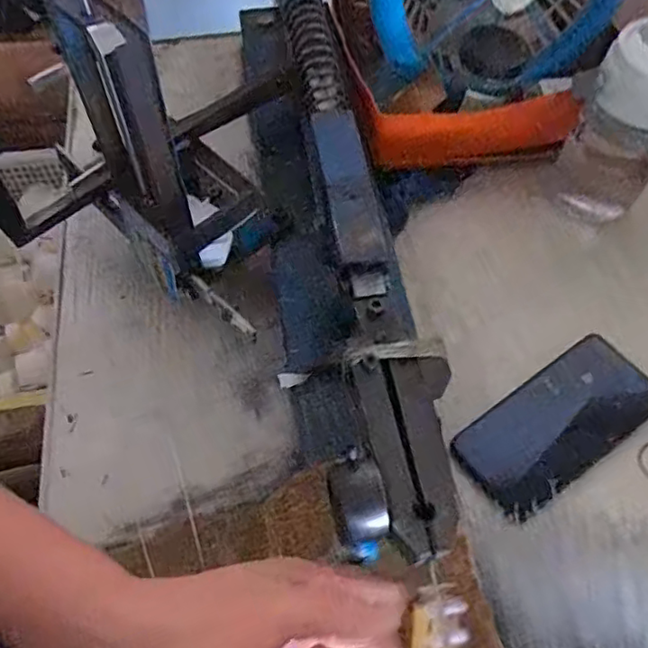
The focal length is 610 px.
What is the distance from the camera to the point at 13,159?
831 mm

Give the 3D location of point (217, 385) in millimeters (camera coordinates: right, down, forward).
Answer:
(-90, 52, 501)

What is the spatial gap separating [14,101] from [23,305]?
0.988ft

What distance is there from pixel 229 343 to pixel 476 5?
37.5cm

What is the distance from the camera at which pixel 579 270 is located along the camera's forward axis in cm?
56.4

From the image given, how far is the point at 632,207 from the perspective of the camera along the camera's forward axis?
0.578m

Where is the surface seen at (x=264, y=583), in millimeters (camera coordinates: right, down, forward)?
(-26, 111, 255)

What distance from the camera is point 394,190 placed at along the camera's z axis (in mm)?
577

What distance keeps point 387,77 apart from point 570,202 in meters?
0.214

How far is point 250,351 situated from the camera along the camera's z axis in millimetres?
510

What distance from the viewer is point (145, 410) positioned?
0.490 meters

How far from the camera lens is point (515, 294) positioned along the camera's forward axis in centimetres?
55.7

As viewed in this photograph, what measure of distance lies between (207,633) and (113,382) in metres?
0.298

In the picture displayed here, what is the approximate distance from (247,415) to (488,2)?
42.1 centimetres

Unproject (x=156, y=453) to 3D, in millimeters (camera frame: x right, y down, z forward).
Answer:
(-133, 103, 470)

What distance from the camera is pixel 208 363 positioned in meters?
0.511

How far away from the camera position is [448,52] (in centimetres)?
60.2

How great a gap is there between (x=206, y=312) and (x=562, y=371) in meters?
0.298
